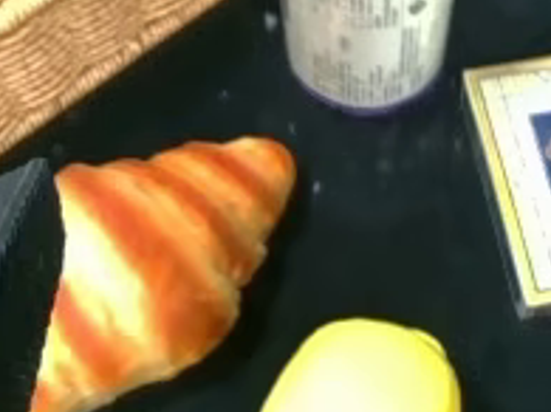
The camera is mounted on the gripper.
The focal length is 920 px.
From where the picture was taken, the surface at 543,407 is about 314 millimetres away.
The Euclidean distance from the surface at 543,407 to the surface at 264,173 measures 130 millimetres.
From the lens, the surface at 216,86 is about 380 millimetres away.
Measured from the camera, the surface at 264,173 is 336 millimetres away.
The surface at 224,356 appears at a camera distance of 331 millimetres.
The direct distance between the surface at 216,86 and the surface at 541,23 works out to 139 millimetres.
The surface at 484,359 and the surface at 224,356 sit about 93 millimetres from each other.
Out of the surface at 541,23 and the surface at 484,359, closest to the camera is the surface at 484,359.
